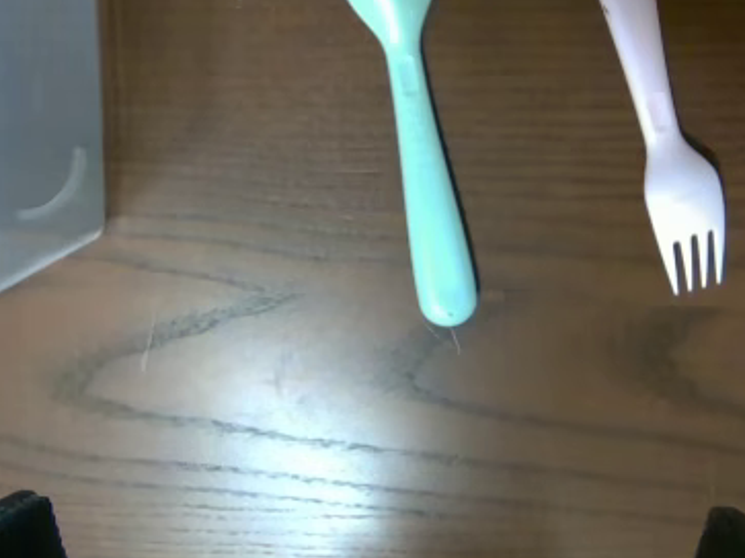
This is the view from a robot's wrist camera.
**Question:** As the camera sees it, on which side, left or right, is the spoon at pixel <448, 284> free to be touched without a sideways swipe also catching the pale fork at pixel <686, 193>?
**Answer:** left

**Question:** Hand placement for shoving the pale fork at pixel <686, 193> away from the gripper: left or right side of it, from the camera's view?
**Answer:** left

